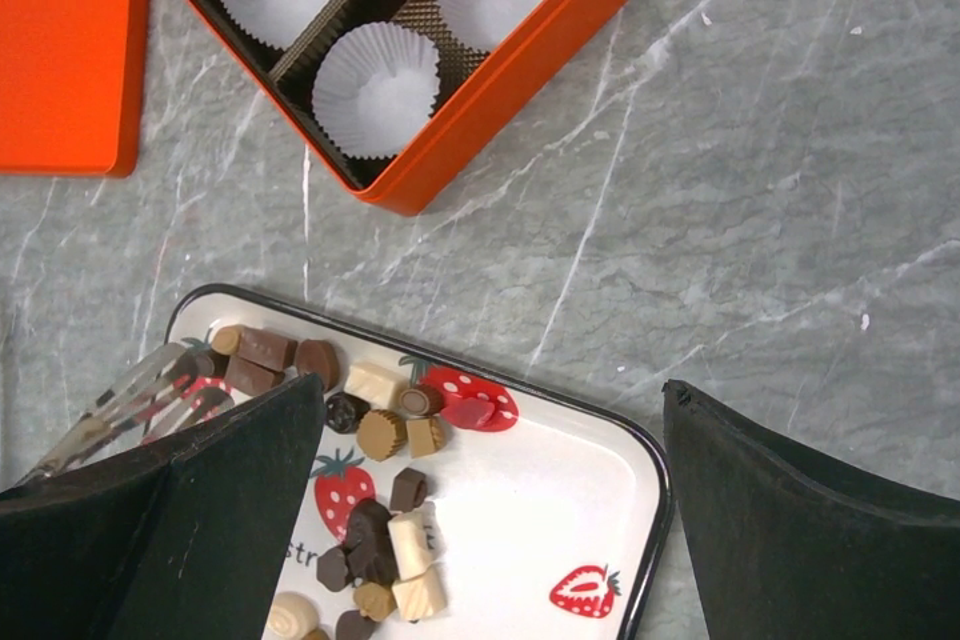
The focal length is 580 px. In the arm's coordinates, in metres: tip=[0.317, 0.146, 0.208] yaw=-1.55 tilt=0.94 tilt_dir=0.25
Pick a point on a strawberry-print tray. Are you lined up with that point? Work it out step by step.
Strawberry-print tray: pixel (548, 506)
Where the gripper would land if it went straight down: (602, 359)
Offset right in the image ≈ -0.031 m
Offset up in the image ≈ -0.087 m
Image right, in the arm's axes = (cos(yaw), sin(yaw)) = (cos(-1.55), sin(-1.55)) = (0.021, -1.000)
Image up, in the arm's axes = (-sin(yaw), cos(yaw)) = (1.000, 0.021)
Move = offset right × image right + offset up × image up = -0.031 × (0.021, -1.000) + (-0.087) × (1.000, 0.021) = (-0.088, 0.029) m
New position = tip + move = (0.317, 0.146) + (-0.088, 0.029) = (0.229, 0.175) m
Length of the move = √((-0.088)² + 0.029²) = 0.093 m
Lined up (within 0.02 m)? 0.093 ≥ 0.02, so no
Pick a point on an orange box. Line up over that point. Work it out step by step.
Orange box: pixel (399, 183)
Where the gripper would land if it went straight down: (602, 359)
Offset right in the image ≈ -0.104 m
Offset up in the image ≈ 0.098 m
Image right, in the arm's axes = (cos(yaw), sin(yaw)) = (cos(-1.55), sin(-1.55)) = (0.021, -1.000)
Image up, in the arm's axes = (-sin(yaw), cos(yaw)) = (1.000, 0.021)
Move = offset right × image right + offset up × image up = -0.104 × (0.021, -1.000) + 0.098 × (1.000, 0.021) = (0.096, 0.106) m
New position = tip + move = (0.317, 0.146) + (0.096, 0.106) = (0.413, 0.252) m
Length of the move = √(0.096² + 0.106²) = 0.143 m
Lined up before the move (within 0.02 m)? 0.143 ≥ 0.02, so no
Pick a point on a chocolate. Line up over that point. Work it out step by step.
Chocolate: pixel (266, 347)
Where the gripper would land if it went straight down: (602, 359)
Offset right in the image ≈ -0.216 m
Offset up in the image ≈ 0.006 m
Image right, in the arm's axes = (cos(yaw), sin(yaw)) = (cos(-1.55), sin(-1.55)) = (0.021, -1.000)
Image up, in the arm's axes = (-sin(yaw), cos(yaw)) = (1.000, 0.021)
Move = offset right × image right + offset up × image up = -0.216 × (0.021, -1.000) + 0.006 × (1.000, 0.021) = (0.001, 0.216) m
New position = tip + move = (0.317, 0.146) + (0.001, 0.216) = (0.318, 0.362) m
Length of the move = √(0.001² + 0.216²) = 0.216 m
Lined up before the move (within 0.02 m)? 0.216 ≥ 0.02, so no
